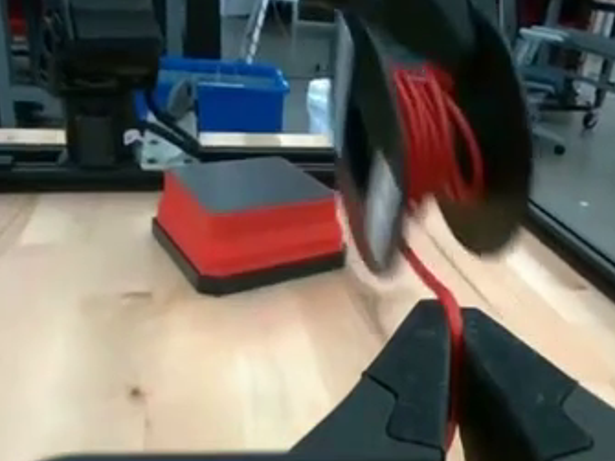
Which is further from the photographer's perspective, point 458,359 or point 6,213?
point 6,213

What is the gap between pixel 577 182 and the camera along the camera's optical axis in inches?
118.21

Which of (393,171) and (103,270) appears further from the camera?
(103,270)

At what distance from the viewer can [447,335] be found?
0.090 metres

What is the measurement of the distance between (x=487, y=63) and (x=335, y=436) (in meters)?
0.115

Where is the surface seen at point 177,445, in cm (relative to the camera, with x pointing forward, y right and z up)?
(27.7, -5.7, -9.6)

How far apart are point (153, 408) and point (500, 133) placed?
0.738 ft

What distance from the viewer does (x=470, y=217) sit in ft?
0.507

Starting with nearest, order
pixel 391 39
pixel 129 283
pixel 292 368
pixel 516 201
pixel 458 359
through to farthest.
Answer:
pixel 458 359 → pixel 516 201 → pixel 391 39 → pixel 292 368 → pixel 129 283

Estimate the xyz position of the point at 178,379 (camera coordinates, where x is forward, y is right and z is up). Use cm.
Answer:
(31.8, -6.4, -7.6)

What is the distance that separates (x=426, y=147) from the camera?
0.142 metres

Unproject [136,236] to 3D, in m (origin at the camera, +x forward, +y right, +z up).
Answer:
(0.464, -0.124, -0.004)

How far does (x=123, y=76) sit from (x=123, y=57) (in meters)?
0.020

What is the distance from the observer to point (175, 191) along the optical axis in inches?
16.95

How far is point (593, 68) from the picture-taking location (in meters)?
3.583

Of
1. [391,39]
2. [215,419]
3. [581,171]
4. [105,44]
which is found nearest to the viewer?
[391,39]

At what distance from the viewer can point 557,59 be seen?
3.557 m

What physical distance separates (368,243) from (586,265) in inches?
13.49

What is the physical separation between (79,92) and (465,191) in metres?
0.431

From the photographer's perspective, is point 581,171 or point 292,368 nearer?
point 292,368

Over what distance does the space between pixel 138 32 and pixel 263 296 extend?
0.237m

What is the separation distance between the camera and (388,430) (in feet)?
0.201

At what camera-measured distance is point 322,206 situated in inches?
16.40
